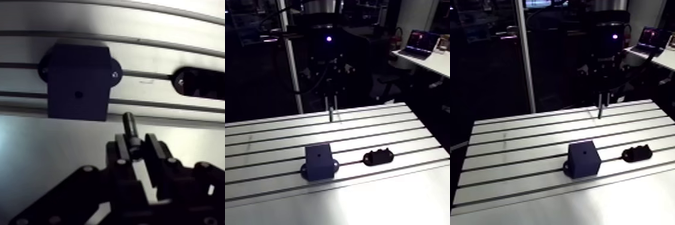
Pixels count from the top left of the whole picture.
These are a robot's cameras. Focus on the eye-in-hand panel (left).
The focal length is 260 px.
Prompt: Estimate how far the bolt at pixel 128,123 lies from the point at 152,34 in the physical scene. Give it in cm.
Response: Around 18.1 centimeters.

Prompt: Estimate how far the point at 69,161 lies from the point at 180,131 in the physical scene. Give it in cm.
Response: Around 20.4 centimeters.

Prompt: Estimate how far the point at 67,52 lies from the point at 62,46 in the physical scene. Give it in cm.
Response: Around 2.0 centimeters.

Prompt: Estimate how far the point at 83,122 lies from the point at 43,99 in the physical scene. Give it in cm.
Response: Around 7.2 centimeters.

Prompt: How far back from the lens is the bolt at pixel 128,123 in cm?
Response: Around 19.9 centimeters.

Prompt: Out of the point at 67,52 and the point at 43,99, which one is the farther away?
Response: The point at 43,99.

Prompt: Please compare the point at 62,46 and the point at 180,131 and say which is nearer to the camera.
Response: The point at 62,46.

